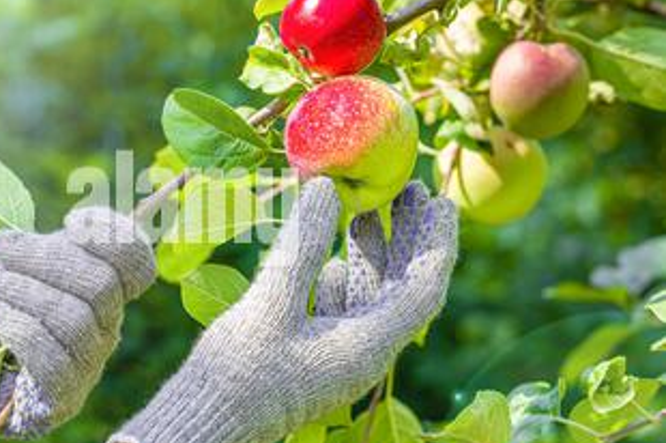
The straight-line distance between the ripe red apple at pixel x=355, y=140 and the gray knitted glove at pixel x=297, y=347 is 11 centimetres.
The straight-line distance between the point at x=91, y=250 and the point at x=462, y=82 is 28 centimetres.
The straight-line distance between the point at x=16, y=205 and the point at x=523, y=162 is 33 centimetres.
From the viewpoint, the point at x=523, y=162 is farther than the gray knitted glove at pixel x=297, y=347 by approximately 20 centimetres.
